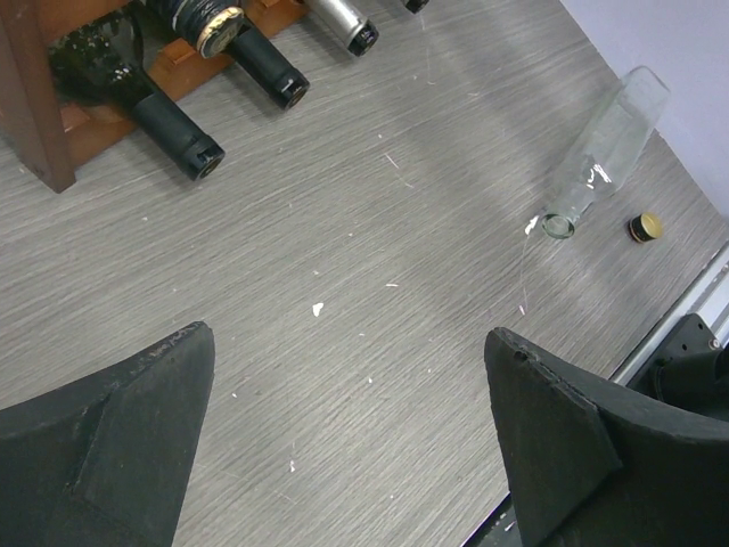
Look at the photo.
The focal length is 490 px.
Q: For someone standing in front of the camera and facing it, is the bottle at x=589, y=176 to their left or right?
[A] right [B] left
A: [B]
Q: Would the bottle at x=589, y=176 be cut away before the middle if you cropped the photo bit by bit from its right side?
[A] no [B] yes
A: [B]
